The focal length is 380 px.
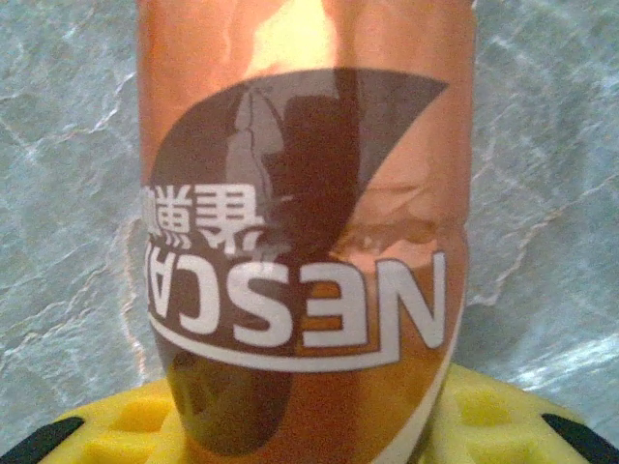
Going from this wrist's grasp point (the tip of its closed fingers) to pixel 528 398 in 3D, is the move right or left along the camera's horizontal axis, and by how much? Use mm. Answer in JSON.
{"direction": "right", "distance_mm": 38}

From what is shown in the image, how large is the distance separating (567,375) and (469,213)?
4.4 centimetres

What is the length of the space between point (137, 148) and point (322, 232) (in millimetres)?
83

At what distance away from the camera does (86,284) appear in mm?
112

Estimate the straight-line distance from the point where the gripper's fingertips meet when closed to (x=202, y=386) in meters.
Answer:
0.042

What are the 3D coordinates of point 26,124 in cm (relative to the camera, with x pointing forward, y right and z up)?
(11.9, -8.8, 3.4)

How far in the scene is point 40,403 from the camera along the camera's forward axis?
113 mm

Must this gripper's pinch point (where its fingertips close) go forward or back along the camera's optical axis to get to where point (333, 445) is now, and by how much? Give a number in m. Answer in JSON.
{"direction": "back", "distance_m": 0.040}

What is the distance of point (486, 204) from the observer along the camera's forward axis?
94 millimetres

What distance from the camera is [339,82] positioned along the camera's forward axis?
5.1cm

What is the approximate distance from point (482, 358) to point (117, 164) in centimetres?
11.3

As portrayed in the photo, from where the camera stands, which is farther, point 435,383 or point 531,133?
point 531,133

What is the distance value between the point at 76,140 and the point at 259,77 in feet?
0.297

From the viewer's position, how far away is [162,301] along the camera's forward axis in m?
0.061

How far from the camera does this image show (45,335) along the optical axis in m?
0.114

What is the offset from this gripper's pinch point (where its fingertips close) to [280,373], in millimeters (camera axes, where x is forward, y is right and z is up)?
(-41, -5, 15)

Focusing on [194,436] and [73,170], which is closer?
[194,436]

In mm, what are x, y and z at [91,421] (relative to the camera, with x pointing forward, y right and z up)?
(64, -36, -32)

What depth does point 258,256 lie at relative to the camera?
0.053 meters

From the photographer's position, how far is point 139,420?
0.237ft

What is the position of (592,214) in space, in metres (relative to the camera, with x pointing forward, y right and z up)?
(0.089, 0.068, 0.004)

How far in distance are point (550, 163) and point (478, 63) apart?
31 mm

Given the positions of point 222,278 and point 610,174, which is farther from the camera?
point 610,174

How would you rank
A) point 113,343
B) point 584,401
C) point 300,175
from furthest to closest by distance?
point 113,343, point 584,401, point 300,175

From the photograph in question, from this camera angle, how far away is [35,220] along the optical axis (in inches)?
4.58

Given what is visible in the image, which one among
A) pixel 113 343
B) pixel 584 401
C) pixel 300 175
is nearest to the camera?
pixel 300 175

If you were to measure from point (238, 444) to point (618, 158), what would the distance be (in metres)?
0.103
